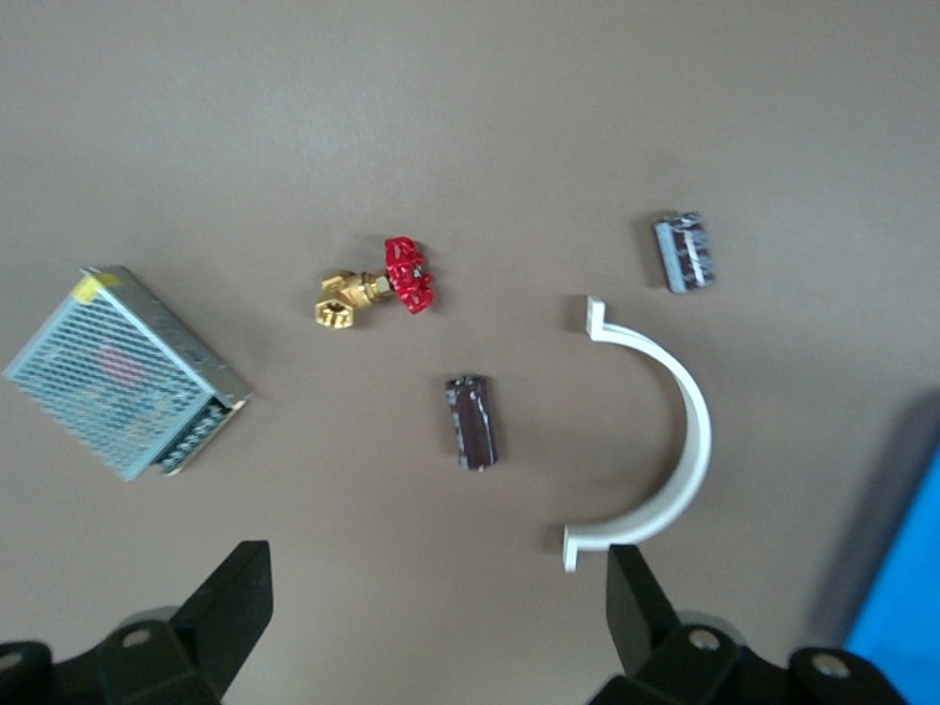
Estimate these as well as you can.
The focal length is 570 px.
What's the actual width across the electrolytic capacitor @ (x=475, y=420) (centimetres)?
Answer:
About 2.6 centimetres.
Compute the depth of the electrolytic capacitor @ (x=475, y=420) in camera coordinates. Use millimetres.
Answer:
It's roughly 400 millimetres from the lens.
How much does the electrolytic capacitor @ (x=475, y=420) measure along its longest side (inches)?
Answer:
Approximately 2.7 inches.
